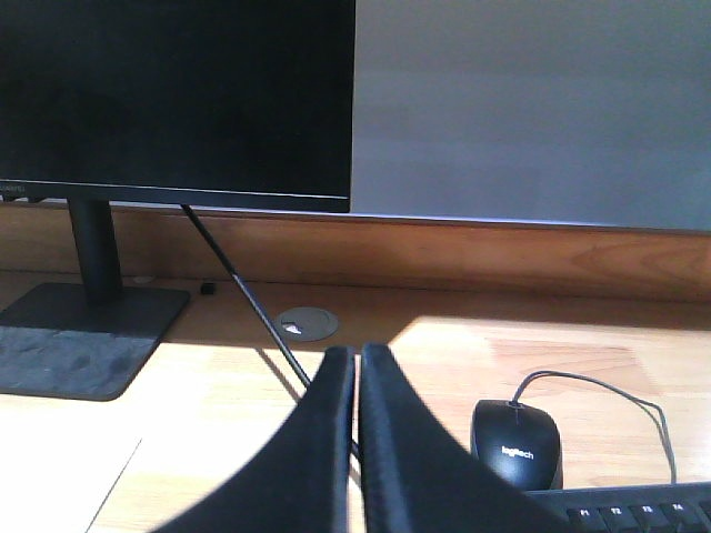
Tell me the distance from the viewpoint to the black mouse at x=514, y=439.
38.2 cm
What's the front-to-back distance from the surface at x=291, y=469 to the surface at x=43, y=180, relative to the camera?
36.5 cm
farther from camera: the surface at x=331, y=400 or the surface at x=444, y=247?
the surface at x=444, y=247
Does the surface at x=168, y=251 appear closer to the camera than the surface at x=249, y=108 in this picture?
nope
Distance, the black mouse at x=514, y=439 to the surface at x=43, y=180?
40.2 cm
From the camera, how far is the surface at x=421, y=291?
63.9 cm
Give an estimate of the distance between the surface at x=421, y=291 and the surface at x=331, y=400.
55.4 cm
